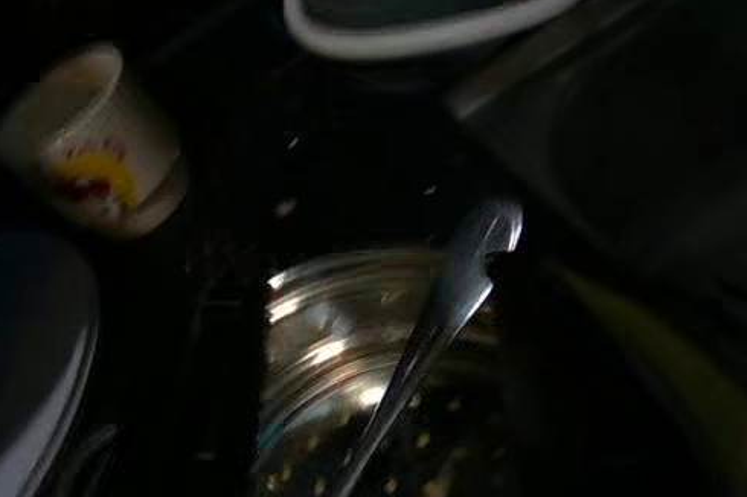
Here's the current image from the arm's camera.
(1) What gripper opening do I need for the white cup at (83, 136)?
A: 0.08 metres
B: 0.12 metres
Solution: A
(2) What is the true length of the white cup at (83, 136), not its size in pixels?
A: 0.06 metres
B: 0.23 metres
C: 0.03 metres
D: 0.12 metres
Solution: D
